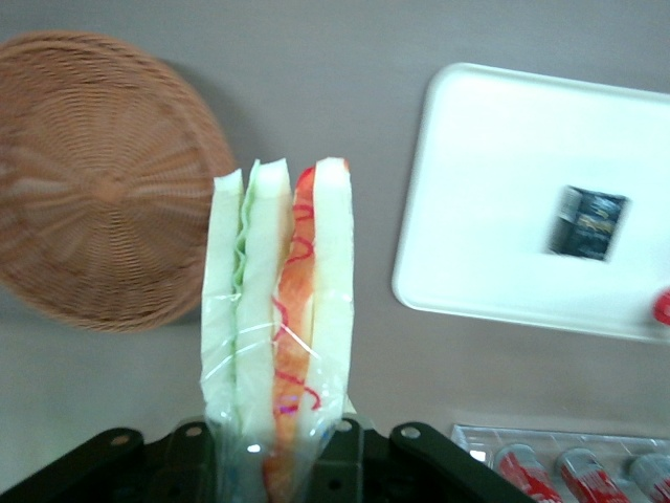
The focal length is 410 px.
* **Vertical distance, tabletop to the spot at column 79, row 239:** 1.5 cm
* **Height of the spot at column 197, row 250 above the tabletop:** 1.9 cm
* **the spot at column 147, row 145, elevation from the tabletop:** 1.7 cm
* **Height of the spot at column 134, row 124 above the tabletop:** 1.6 cm
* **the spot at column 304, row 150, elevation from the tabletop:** 0.0 cm
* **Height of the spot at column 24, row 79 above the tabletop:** 3.5 cm
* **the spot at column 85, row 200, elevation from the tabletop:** 1.5 cm
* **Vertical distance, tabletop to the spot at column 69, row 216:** 1.5 cm
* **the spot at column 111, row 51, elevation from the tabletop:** 5.7 cm
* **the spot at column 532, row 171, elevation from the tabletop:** 0.0 cm
